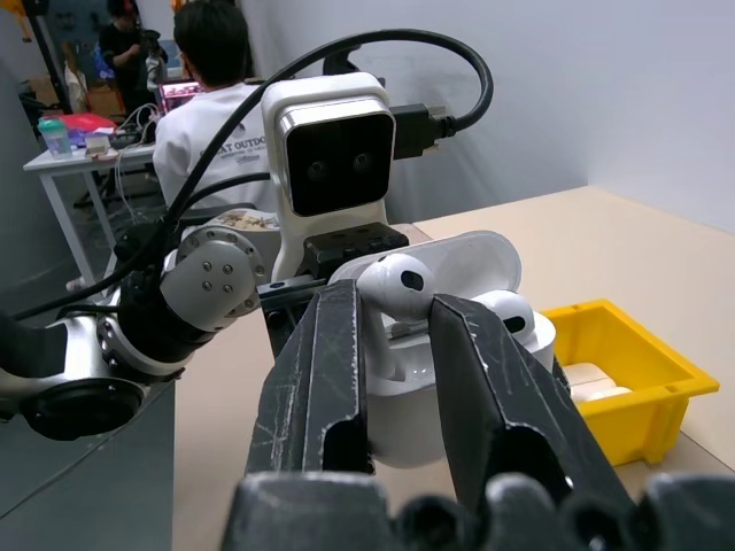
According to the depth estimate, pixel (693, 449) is 32.8 cm from the camera.
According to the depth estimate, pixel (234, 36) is 103.2 cm from the camera.
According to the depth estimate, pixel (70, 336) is 28.9 cm from the camera.
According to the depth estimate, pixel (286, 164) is 16.2 cm from the camera.
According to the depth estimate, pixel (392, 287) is 9.8 cm from the camera.
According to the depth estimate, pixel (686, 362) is 32.4 cm from the camera.
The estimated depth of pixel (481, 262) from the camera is 14.7 cm.
